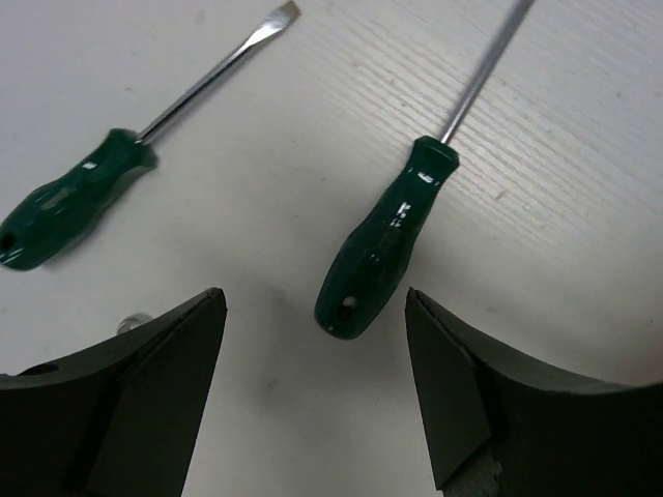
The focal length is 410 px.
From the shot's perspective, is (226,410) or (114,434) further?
(226,410)

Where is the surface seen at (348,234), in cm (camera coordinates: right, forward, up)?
(0.8, 20.1, 1.0)

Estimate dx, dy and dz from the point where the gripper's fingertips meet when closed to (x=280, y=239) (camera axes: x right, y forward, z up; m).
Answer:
(-0.020, 0.057, 0.024)

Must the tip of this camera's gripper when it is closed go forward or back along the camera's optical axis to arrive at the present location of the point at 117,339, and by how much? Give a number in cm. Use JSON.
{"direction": "back", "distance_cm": 5.3}

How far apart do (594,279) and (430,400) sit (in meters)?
0.120

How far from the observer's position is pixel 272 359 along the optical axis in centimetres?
22.0

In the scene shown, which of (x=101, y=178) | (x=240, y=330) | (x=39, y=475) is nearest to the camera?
(x=39, y=475)

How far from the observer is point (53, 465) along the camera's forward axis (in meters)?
0.062

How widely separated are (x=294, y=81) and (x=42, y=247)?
0.152 m

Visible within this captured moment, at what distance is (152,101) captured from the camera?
204 millimetres

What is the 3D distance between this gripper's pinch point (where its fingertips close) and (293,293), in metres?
0.063

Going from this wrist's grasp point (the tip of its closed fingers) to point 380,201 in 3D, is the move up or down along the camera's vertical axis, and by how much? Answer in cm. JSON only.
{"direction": "up", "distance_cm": 4.0}

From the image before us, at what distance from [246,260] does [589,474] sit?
18.1 centimetres

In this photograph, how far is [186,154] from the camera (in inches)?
8.14

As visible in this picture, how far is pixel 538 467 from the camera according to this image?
0.200 ft

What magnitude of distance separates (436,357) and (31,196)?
0.207 meters

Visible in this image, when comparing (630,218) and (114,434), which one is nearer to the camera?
(114,434)

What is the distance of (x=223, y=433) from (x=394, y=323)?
0.394 ft

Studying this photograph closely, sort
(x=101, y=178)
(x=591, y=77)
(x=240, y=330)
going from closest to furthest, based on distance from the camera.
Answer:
(x=591, y=77), (x=101, y=178), (x=240, y=330)

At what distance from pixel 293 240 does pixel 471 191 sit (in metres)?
0.089

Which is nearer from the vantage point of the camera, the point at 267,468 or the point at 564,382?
the point at 564,382

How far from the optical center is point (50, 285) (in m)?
0.234

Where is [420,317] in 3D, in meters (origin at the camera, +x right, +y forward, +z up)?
(0.028, 0.130, -0.020)

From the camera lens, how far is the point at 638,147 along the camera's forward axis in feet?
0.567

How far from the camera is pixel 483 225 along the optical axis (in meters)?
0.189

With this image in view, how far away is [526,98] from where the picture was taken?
17.7cm

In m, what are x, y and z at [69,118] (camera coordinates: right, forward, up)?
(-0.139, 0.214, 0.073)
